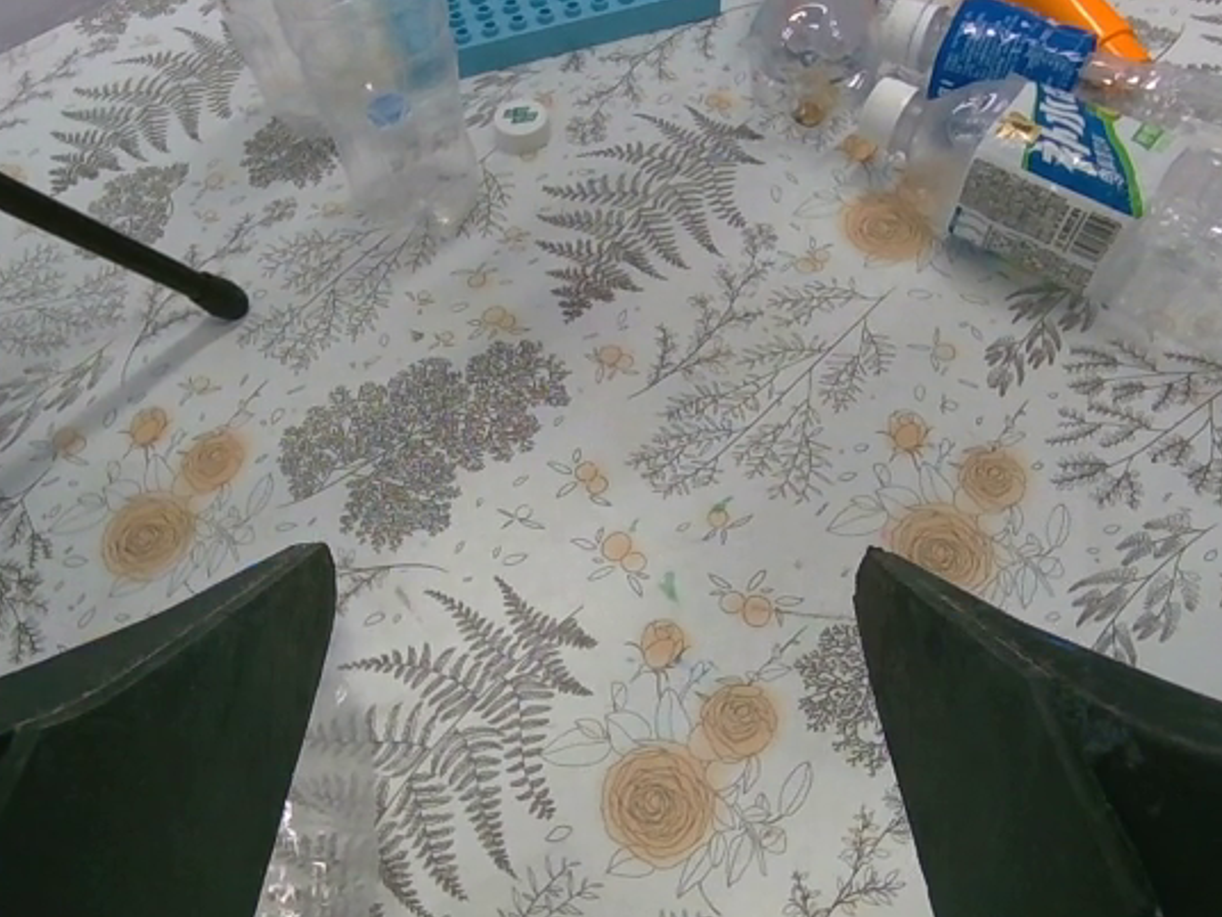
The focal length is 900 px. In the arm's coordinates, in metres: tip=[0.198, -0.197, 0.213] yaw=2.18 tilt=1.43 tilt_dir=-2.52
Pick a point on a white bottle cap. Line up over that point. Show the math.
White bottle cap: at (523, 122)
Spot straight below the gripper: (619, 801)
Gap right in the image ≈ -0.051 m
Gap up in the image ≈ 0.336 m
Image right, in the arm's axes = (cos(yaw), sin(yaw)) = (cos(2.18), sin(2.18)) = (-0.572, 0.820)
Image up, in the arm's axes = (-sin(yaw), cos(yaw)) = (-0.820, -0.572)
Move = gap right × image right + gap up × image up = -0.051 × (-0.572, 0.820) + 0.336 × (-0.820, -0.572) = (-0.246, -0.234) m
New position = tip + move = (0.198, -0.197) + (-0.246, -0.234) = (-0.048, -0.431) m
Distance to move = √((-0.246)² + (-0.234)²) = 0.340 m
Lined up before the move (within 0.02 m)? 0.340 ≥ 0.02, so no
